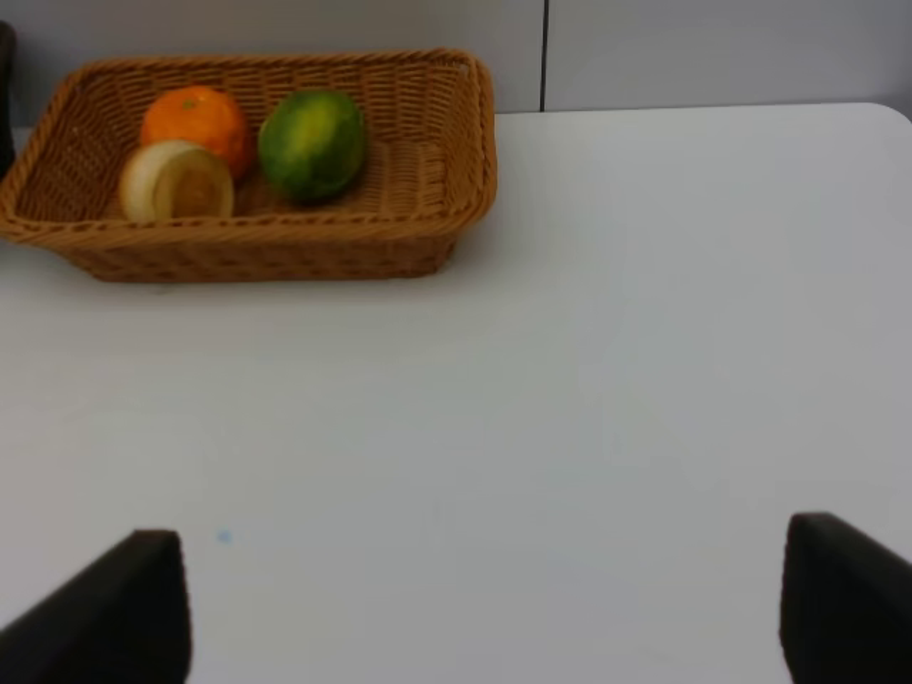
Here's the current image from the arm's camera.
Measured across, the green fruit comes to 7 centimeters.
The distance from the camera to the green fruit is 56 centimeters.
